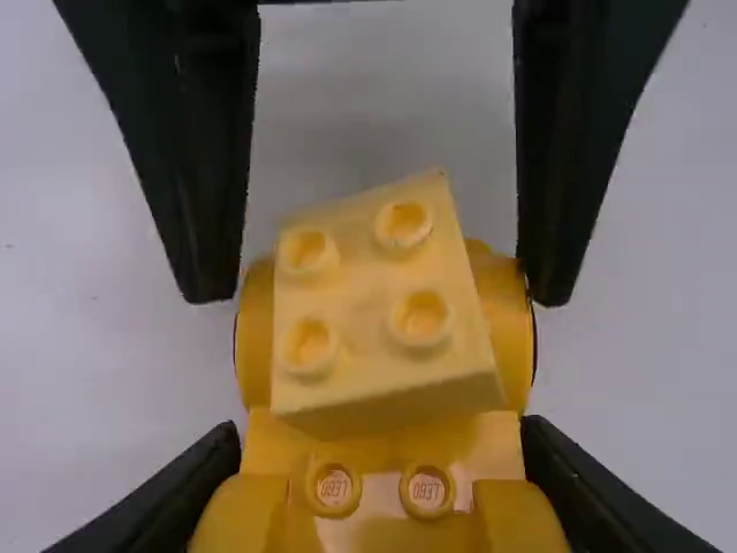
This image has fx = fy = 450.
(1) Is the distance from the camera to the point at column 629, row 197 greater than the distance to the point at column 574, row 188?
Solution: Yes
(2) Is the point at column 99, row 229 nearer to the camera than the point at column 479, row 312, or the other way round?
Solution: The point at column 479, row 312 is in front.
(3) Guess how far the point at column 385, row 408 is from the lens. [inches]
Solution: 2.6 in.
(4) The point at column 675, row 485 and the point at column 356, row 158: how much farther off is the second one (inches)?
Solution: Approximately 2.0 in.
